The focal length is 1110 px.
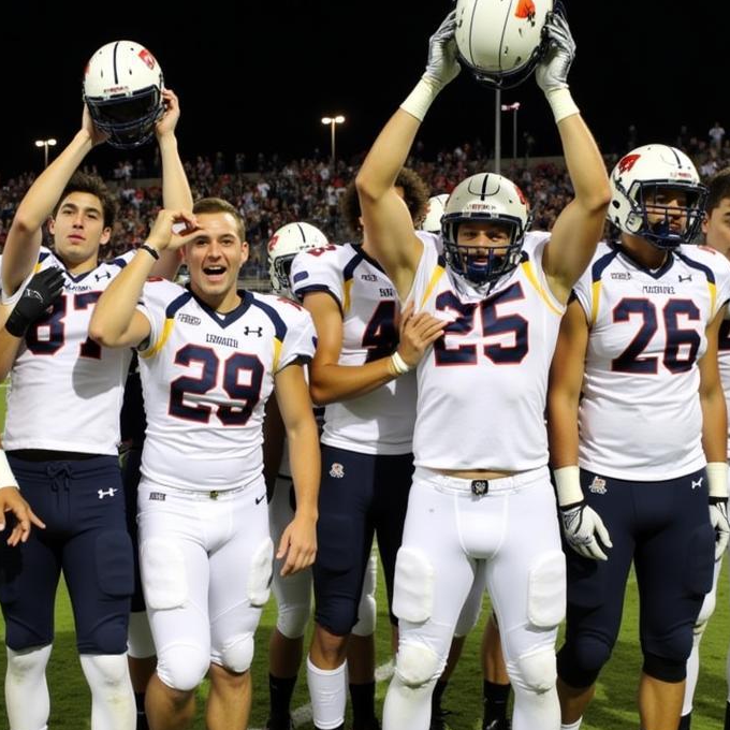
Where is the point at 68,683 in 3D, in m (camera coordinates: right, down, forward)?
(-1.40, 1.51, 5.15)

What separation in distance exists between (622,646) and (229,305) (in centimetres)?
334

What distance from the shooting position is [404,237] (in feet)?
11.9

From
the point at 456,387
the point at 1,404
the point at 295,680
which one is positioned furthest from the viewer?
the point at 1,404

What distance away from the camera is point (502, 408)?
346 cm

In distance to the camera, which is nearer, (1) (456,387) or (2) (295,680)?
(1) (456,387)

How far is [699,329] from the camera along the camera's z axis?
12.5 feet

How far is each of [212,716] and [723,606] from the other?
4077 mm

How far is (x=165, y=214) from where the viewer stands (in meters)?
3.75

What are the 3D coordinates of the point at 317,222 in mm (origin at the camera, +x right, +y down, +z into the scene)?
(-1261, -3735, 29235)

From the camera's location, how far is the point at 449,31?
3443mm

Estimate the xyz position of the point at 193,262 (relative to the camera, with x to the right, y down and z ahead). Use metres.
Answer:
(-0.59, -0.35, 3.82)

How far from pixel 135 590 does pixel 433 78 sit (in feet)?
6.95

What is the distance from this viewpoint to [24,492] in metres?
3.69

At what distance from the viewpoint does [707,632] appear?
20.5ft

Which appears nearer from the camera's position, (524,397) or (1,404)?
(524,397)

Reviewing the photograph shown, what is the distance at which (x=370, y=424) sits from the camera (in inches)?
159

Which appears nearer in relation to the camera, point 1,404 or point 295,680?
point 295,680

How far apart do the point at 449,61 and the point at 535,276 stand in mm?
729

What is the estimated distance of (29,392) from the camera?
376 cm

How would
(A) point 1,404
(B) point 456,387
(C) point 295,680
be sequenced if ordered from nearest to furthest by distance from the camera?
(B) point 456,387, (C) point 295,680, (A) point 1,404

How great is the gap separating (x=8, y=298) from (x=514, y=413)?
1806 millimetres

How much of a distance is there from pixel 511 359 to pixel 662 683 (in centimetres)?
126
